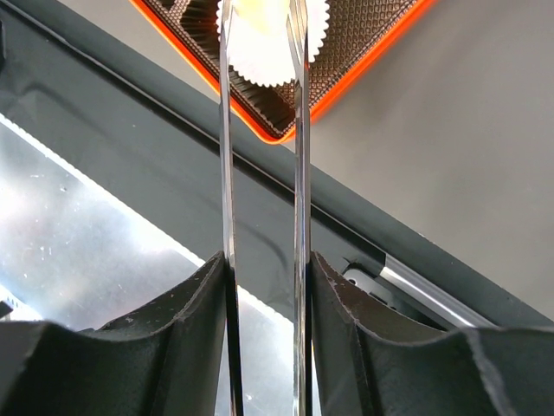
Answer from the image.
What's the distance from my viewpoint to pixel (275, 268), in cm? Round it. Approximately 32 centimeters.
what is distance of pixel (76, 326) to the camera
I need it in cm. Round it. Approximately 54 centimeters.
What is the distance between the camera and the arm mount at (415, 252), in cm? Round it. That's 27 centimeters.
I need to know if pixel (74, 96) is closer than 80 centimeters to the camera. Yes.
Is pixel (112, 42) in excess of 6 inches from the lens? Yes.
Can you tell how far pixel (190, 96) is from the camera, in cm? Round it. Maybe 29 centimeters.
